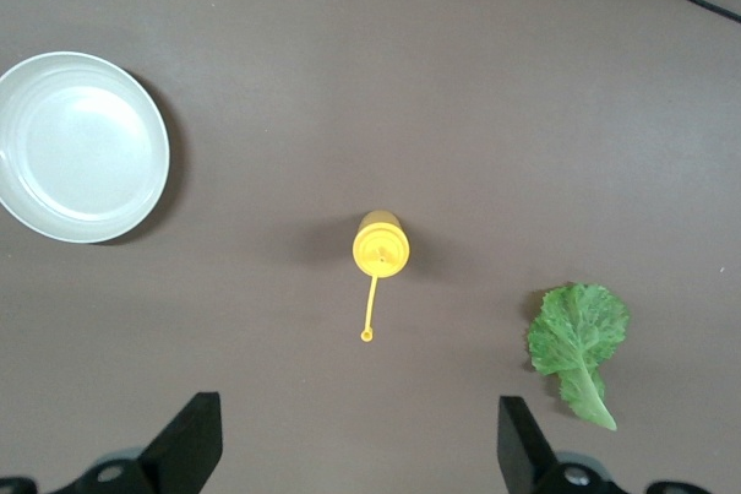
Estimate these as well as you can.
To aim directly at the mustard bottle at (381, 245), the end effector must shift, in its own camera frame, up.
In the pointing direction, the distance still to close between the jaws and the mustard bottle at (381, 245) is 23.1 cm.
